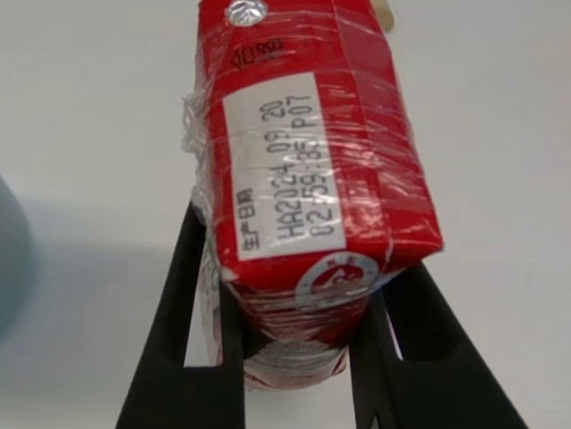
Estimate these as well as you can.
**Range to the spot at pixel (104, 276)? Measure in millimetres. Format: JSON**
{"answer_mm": 194}

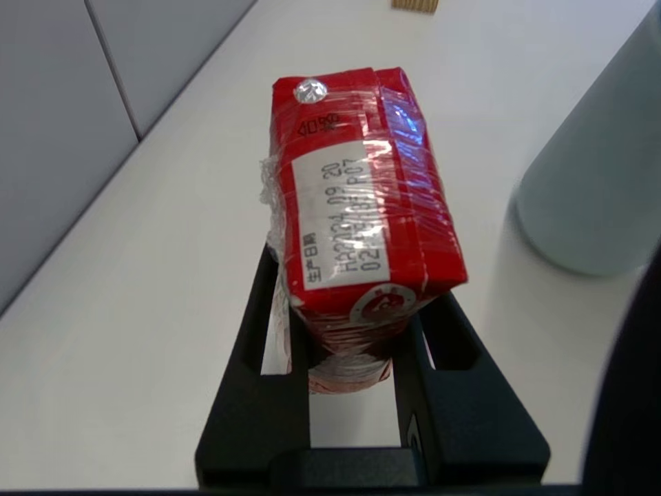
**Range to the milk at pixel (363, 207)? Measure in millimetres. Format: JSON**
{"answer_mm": 96}

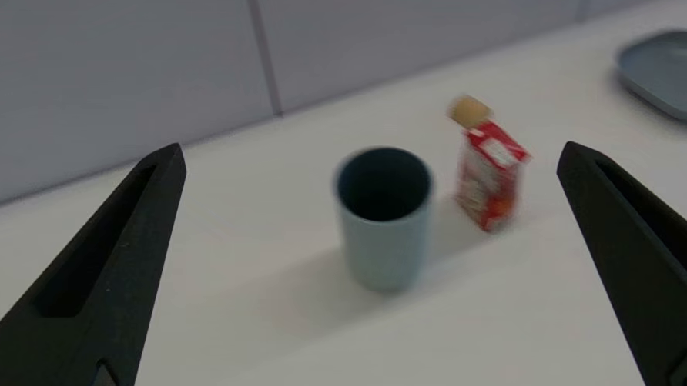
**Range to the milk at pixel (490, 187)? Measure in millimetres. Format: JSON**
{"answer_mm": 411}

